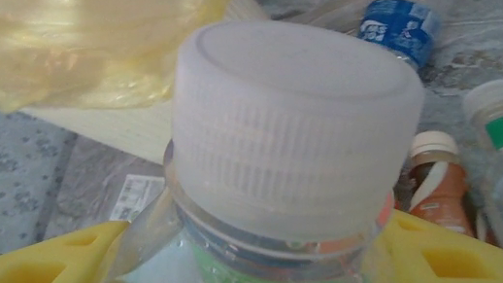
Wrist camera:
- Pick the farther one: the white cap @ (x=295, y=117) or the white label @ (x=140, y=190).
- The white label
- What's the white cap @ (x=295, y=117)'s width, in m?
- 0.040 meters
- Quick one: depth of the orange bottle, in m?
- 0.258 meters
